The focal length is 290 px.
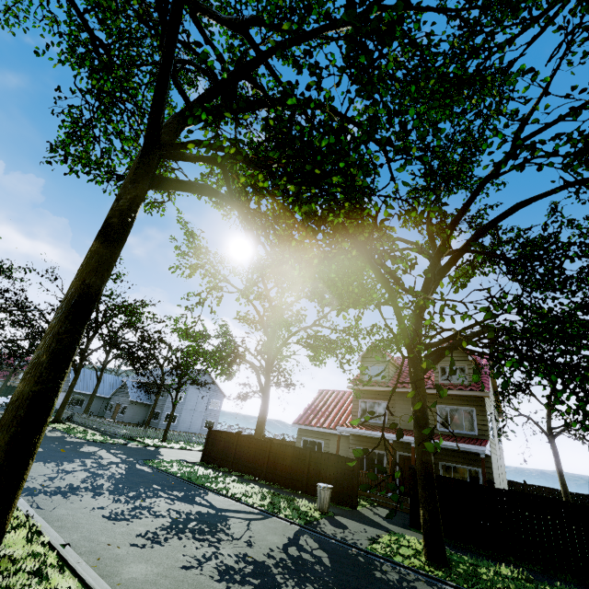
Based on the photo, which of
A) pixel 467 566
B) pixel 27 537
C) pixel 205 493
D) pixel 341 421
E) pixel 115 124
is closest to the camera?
pixel 27 537

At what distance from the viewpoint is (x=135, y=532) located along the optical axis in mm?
7254

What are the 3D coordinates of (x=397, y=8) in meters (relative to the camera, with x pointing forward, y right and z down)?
(3.23, 1.13, -3.14)

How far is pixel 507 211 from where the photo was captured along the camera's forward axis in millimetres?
11539

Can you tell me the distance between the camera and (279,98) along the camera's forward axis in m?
11.3

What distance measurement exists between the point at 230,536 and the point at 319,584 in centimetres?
297

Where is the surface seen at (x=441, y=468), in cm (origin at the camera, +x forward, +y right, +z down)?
(1625, 810, 962)

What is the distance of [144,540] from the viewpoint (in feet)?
22.6

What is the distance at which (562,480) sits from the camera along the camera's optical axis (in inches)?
856

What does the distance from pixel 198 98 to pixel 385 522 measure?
56.0 ft

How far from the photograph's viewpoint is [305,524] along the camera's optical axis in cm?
1041

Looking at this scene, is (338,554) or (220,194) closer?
(338,554)

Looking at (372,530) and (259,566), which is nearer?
(259,566)

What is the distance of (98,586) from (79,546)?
1887 mm

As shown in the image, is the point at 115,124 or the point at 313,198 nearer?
the point at 313,198

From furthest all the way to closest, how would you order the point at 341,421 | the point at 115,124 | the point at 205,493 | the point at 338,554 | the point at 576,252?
the point at 341,421
the point at 115,124
the point at 205,493
the point at 576,252
the point at 338,554

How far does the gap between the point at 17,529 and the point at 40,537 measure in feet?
1.53

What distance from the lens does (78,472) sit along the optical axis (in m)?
12.0

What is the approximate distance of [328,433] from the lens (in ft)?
71.6

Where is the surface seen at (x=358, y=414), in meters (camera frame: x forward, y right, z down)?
(20.19, 4.38, 8.23)

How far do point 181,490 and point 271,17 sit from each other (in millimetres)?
15267

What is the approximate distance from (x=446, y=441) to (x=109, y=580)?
14927 millimetres

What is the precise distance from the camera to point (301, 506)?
1249 centimetres
